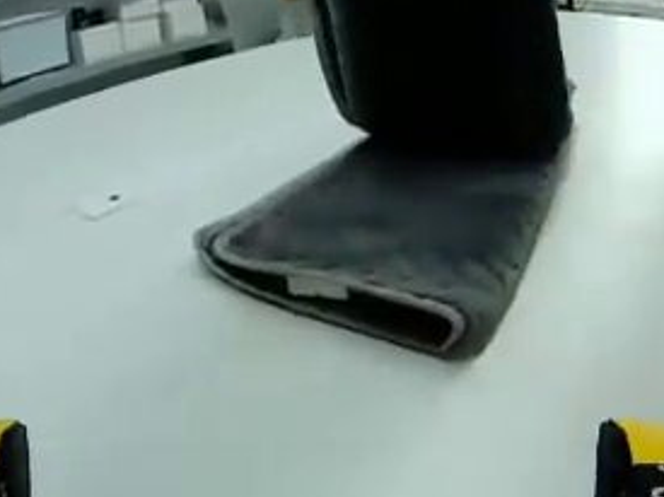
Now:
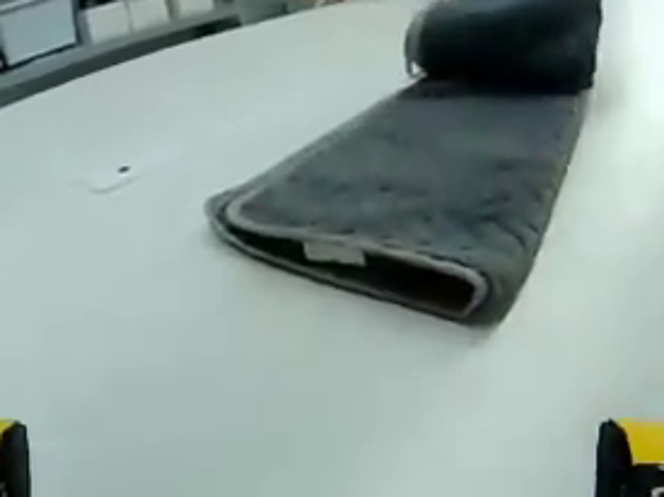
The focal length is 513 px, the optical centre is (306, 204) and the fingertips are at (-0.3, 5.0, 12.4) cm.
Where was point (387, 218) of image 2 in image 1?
[369, 254]
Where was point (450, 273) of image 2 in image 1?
[429, 310]
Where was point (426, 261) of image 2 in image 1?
[406, 298]
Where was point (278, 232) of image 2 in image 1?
[264, 267]
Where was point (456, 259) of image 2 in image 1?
[435, 297]
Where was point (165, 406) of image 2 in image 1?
[154, 428]
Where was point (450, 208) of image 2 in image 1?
[431, 245]
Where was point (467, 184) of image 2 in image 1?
[447, 221]
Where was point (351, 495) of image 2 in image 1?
out of view
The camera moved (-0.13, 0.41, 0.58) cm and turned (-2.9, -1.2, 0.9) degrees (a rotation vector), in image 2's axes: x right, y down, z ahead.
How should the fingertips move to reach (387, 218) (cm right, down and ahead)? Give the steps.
In image 1: (369, 254)
Lens distortion: small
With the camera's turn undone = (369, 254) rotated by (2.9, 1.2, -0.9) degrees = (380, 227)
Disparity in y = 227 − 218 = 9 px, too small to triangulate
Estimated depth ≈ 24.3 cm
Right of the camera = (x − centre x) × depth / focal length = (387 − 306) × 24.3 / 513 = 3.8 cm
Down from the camera = (y − centre y) × depth / focal length = (218 − 204) × 24.3 / 513 = 0.7 cm
From the fingertips = (right, down, depth) − fingertips = (3.8, 0.7, 24.3) − (-0.3, 5.0, 12.4) = (4.1, -4.3, 11.9) cm
Is that point where the fingertips would close? no
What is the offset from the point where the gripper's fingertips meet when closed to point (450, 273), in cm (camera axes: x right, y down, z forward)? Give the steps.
In image 1: (429, 310)
Lens distortion: small
With the camera's turn undone = (429, 310) rotated by (2.9, 1.2, -0.9) degrees = (441, 282)
Disparity in x = 441 − 450 = -9 px, too small to triangulate
Estimated depth ≈ 19.4 cm
Right of the camera ≈ 5.6 cm
Down from the camera ≈ 2.7 cm
From the fingertips = (right, down, depth) − fingertips = (5.6, 2.7, 19.4) − (-0.3, 5.0, 12.4) = (5.9, -2.3, 7.0) cm
Is that point where the fingertips would close? no
